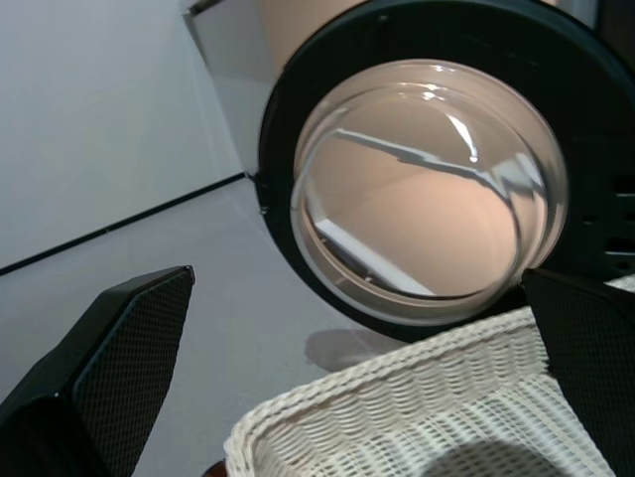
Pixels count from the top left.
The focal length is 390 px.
Q1. What's the range from the camera to the spot at column 102, row 151? I need it in m. Digits only.
A1. 1.54

Q2. What's the depth to the spot at column 405, row 376? I need it in m. Digits only.
A2. 0.31

Q3. Need depth of the spot at column 137, row 79 from the camera. I need it in m. Digits only.
A3. 1.48

